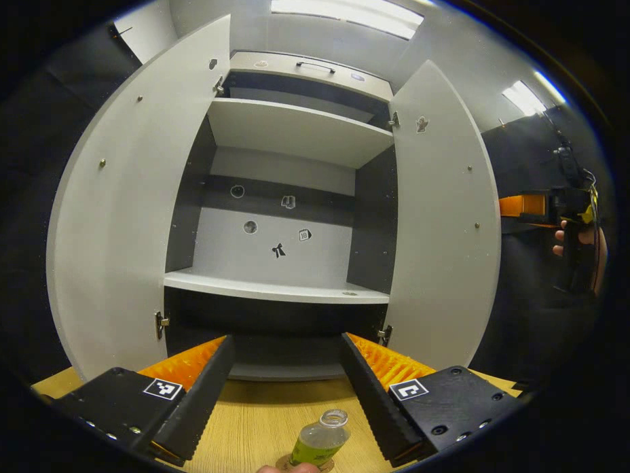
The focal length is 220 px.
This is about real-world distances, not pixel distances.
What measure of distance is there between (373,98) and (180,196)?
1.861 ft

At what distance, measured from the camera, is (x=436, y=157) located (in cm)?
33.9

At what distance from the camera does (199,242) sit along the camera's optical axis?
22.50 inches

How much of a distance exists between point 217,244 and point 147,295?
1.201 ft

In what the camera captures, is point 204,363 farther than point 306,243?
No

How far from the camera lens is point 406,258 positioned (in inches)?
16.01

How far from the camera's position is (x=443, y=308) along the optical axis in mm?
284

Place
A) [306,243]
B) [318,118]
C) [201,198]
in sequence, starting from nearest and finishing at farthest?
[318,118] < [201,198] < [306,243]

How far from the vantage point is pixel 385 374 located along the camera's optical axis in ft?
0.28

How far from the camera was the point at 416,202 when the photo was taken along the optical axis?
1.312ft

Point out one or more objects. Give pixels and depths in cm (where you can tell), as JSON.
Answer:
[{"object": "light wooden table", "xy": [256, 423]}, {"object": "pale grey cabinet", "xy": [290, 130], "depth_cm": 50.3}, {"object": "round brown coaster", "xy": [286, 467]}]

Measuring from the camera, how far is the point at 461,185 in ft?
0.93

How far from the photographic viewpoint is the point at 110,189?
0.428 feet

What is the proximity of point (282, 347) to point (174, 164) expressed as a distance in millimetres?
520

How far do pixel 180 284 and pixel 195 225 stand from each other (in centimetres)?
27.9

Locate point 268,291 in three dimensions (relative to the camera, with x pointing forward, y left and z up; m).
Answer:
(0.362, 0.079, -0.107)

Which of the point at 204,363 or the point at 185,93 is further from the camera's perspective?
the point at 185,93

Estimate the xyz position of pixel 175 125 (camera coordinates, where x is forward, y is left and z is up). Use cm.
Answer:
(23.2, 19.7, 18.8)
